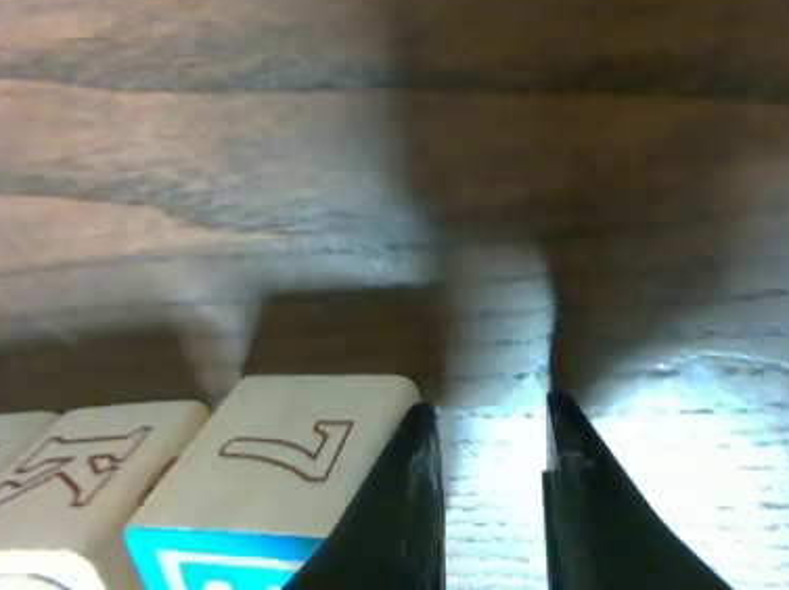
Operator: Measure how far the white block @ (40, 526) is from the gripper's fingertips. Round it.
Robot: About 2 in from the white block @ (40, 526).
